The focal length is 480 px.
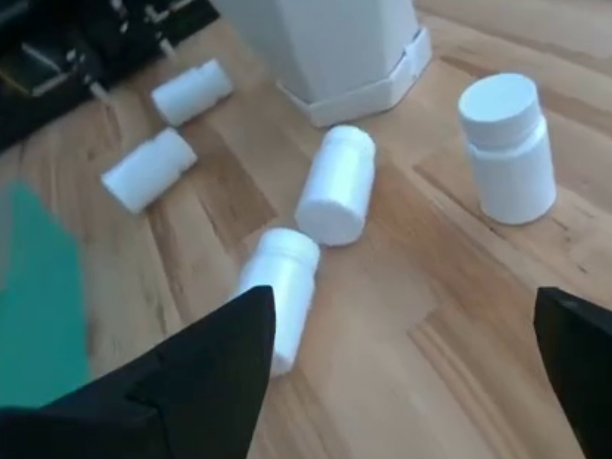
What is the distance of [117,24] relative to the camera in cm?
65.7

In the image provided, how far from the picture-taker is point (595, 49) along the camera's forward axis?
30.2 centimetres

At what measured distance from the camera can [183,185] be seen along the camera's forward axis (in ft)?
1.381

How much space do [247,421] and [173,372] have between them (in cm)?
2.8

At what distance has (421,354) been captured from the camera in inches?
8.79

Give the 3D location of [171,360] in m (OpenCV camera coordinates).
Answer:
(-0.019, 0.019, 0.073)

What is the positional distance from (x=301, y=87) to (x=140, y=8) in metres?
0.461

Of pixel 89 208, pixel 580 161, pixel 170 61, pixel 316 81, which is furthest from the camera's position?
pixel 170 61

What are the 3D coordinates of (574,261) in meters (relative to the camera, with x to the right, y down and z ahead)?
(0.130, 0.016, 0.216)

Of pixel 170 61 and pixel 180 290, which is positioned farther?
pixel 170 61

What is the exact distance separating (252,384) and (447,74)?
0.329 metres

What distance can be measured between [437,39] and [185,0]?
1.651 ft

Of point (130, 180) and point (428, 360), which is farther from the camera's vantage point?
point (130, 180)

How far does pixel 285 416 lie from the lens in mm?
236

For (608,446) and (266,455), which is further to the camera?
(266,455)

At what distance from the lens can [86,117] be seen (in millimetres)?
635

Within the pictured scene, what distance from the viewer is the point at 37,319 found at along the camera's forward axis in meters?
0.299

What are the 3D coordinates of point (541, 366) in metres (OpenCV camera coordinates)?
(0.101, 0.059, 0.194)

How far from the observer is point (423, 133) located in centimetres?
32.6

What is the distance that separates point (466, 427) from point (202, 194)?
0.277 meters

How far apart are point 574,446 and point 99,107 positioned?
2.096 ft

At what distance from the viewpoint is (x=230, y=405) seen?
8.2 cm

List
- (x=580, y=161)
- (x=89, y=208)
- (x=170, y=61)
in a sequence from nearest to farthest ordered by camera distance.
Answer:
(x=580, y=161) → (x=89, y=208) → (x=170, y=61)
